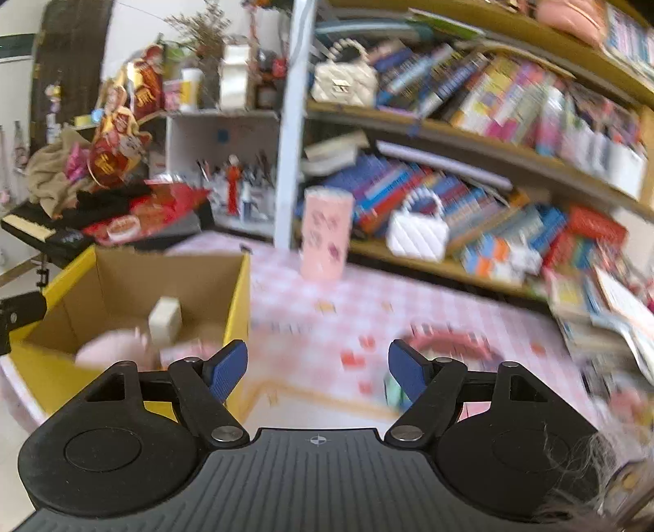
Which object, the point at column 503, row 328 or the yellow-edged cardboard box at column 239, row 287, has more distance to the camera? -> the point at column 503, row 328
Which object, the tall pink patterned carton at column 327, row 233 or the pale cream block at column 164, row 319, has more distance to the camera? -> the tall pink patterned carton
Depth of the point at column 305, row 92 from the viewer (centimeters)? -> roughly 54.4 centimeters
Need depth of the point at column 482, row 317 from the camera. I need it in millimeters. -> roughly 514 millimeters
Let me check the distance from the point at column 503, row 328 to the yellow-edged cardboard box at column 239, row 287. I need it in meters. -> roughly 0.476 meters
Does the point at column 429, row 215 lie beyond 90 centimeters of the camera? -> no
